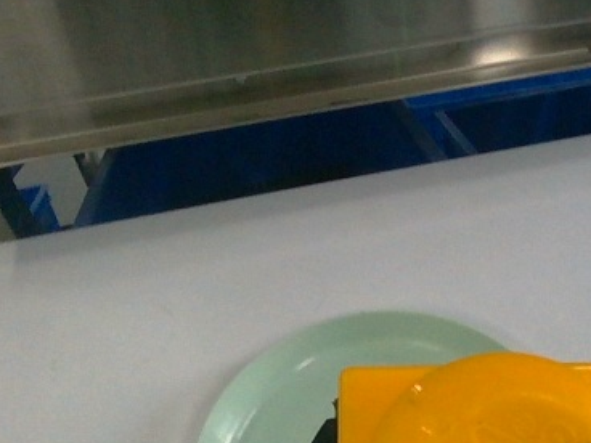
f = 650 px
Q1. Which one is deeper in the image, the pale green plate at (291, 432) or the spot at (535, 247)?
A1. The spot at (535, 247)

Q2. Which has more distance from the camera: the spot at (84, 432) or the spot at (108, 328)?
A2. The spot at (108, 328)

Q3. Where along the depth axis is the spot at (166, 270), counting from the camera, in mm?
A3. 456 mm

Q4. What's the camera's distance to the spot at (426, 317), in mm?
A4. 361 mm

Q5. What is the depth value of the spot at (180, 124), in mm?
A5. 444 mm

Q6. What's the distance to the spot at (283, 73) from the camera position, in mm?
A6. 434 mm

